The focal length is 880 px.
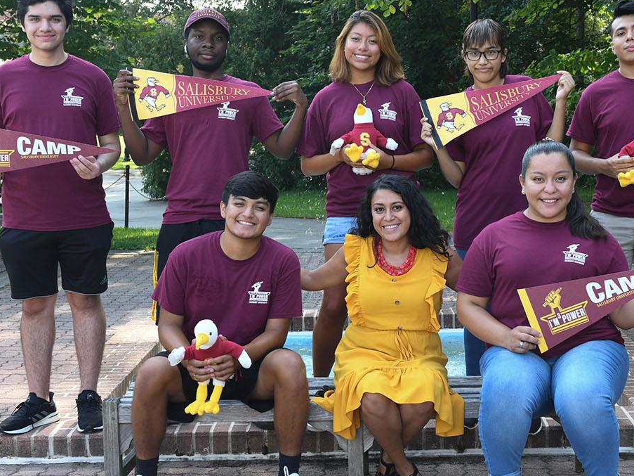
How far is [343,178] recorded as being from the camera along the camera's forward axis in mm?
4579

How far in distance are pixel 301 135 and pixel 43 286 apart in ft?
5.07

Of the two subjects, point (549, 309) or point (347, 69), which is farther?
point (347, 69)

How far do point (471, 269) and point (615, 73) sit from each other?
1488 mm

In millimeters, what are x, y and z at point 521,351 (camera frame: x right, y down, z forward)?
(862, 478, 3675)

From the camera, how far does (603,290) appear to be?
367cm

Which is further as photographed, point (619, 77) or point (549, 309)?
point (619, 77)

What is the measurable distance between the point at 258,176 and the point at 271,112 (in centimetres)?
90

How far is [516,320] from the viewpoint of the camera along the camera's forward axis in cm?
378

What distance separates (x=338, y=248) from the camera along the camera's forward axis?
457 centimetres

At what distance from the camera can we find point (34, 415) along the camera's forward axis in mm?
4719

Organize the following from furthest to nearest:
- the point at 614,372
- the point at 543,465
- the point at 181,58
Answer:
1. the point at 181,58
2. the point at 543,465
3. the point at 614,372

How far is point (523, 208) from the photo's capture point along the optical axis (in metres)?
4.48

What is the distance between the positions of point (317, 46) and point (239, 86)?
612 inches

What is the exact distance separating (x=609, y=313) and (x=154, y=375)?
1948 mm

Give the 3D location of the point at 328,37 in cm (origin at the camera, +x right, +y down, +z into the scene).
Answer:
(26, -436, 1921)

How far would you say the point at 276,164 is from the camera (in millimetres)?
21250

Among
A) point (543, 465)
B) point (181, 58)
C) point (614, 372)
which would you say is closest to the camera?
point (614, 372)

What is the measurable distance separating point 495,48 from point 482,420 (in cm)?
195

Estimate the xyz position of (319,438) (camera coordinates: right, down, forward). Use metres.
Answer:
(0.02, 1.03, 4.54)

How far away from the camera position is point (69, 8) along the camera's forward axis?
15.1ft

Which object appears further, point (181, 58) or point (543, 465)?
point (181, 58)

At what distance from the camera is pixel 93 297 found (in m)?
4.77
